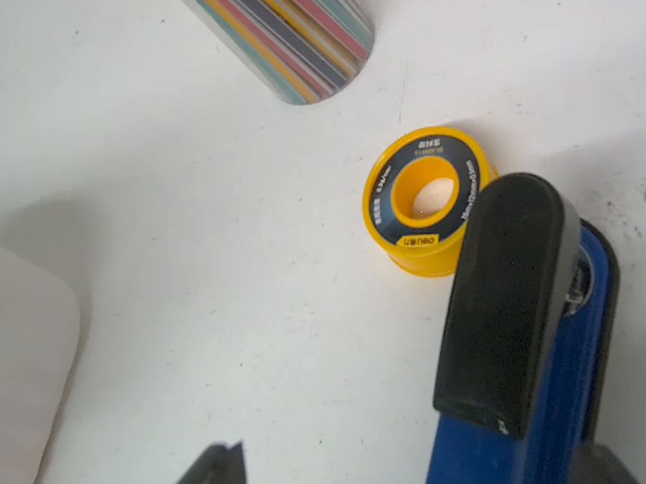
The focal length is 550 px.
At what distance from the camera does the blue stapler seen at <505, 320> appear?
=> The camera is 5.5 inches from the blue stapler seen at <505, 320>.
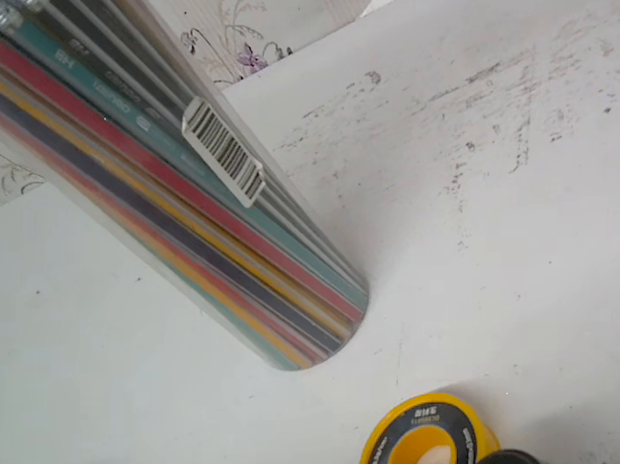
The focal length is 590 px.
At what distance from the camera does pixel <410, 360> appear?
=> The camera is 10.7 inches from pixel <410, 360>.
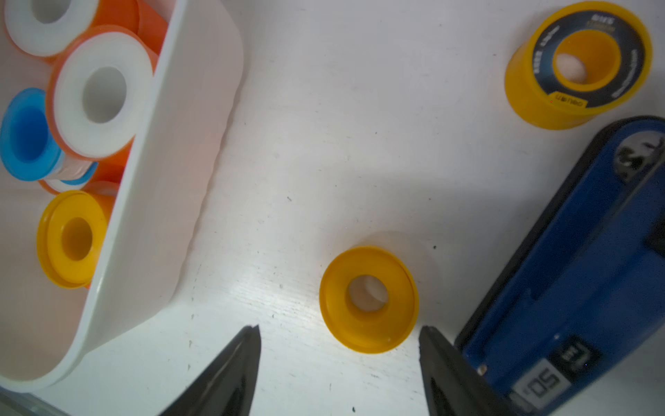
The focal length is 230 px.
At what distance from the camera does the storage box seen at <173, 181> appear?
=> The camera is 5.2 inches from the storage box seen at <173, 181>.
